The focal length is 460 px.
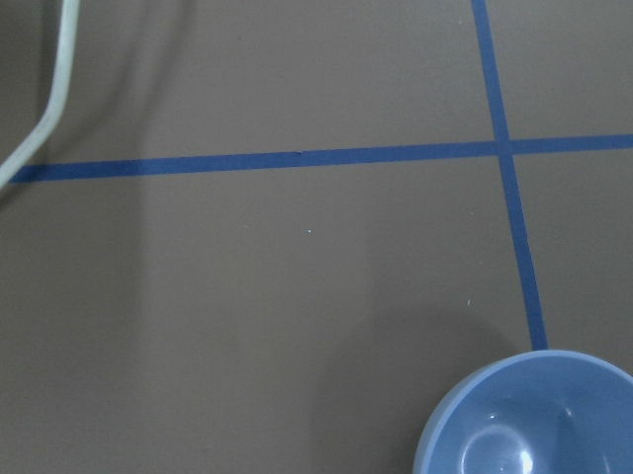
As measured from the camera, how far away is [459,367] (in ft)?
0.865

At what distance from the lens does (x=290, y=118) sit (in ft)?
0.926

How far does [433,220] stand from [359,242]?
48mm

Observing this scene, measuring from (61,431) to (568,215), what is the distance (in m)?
0.316

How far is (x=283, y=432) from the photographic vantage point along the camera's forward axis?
0.816 feet

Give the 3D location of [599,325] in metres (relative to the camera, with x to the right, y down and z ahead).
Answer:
(0.171, 0.052, 0.276)

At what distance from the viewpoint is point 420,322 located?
266 mm

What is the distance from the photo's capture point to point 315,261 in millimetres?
267

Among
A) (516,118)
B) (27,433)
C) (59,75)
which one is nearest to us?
(27,433)

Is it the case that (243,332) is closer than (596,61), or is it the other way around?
(243,332)

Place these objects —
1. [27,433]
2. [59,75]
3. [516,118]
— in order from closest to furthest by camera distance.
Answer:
[27,433] < [59,75] < [516,118]

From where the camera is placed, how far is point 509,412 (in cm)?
25.0

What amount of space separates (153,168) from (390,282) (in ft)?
0.504

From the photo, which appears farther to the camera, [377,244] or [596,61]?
[596,61]

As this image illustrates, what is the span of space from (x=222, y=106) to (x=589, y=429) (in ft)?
0.892

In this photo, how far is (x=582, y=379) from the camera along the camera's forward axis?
22.4 cm

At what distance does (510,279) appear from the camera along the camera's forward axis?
276 mm

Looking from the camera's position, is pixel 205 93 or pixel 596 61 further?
pixel 596 61

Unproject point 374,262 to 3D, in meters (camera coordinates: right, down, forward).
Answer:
(0.034, 0.014, 0.270)

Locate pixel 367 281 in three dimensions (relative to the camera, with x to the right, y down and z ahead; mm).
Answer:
(30, 25, 268)

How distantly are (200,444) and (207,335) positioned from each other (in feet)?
0.188

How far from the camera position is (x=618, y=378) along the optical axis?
0.704 feet

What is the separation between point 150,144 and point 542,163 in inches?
9.55
